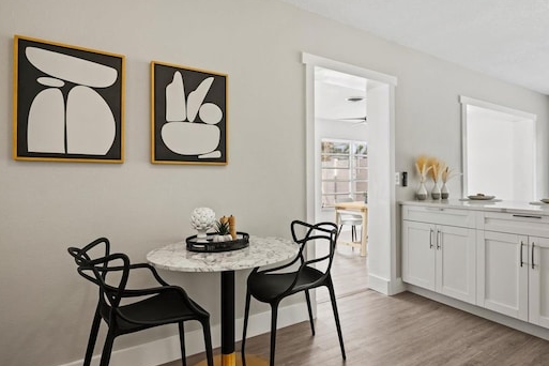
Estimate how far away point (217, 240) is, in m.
1.96
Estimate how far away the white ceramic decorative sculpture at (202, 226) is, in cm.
206.1
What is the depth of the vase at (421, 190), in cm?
382.8
